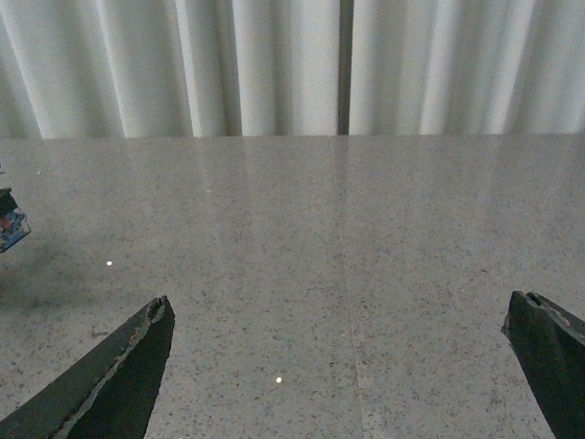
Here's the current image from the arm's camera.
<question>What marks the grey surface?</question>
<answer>Fine speckles</answer>
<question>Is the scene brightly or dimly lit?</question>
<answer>The scene is fairly evenly lit with soft, bright light.</answer>
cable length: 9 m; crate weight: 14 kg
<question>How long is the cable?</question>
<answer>The cable is 9 m long.</answer>
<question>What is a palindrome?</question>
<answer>A palindrome is a word or phrase that reads the same forwards and backwards.</answer>
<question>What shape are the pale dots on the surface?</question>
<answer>Small and round</answer>
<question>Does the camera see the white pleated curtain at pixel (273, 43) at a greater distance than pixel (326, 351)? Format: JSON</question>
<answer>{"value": true}</answer>
